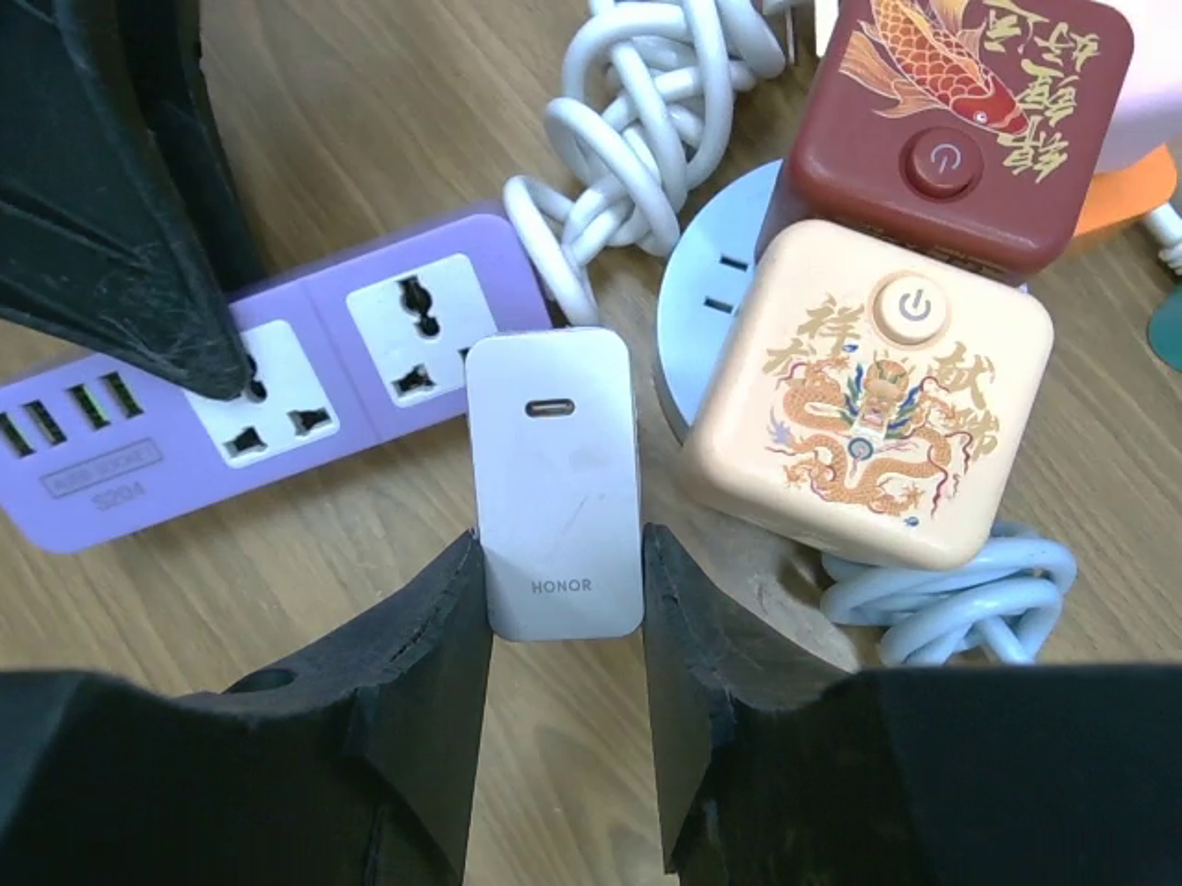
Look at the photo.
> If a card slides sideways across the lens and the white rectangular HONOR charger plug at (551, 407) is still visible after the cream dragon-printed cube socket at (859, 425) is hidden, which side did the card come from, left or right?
right
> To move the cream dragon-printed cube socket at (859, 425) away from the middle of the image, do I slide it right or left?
right
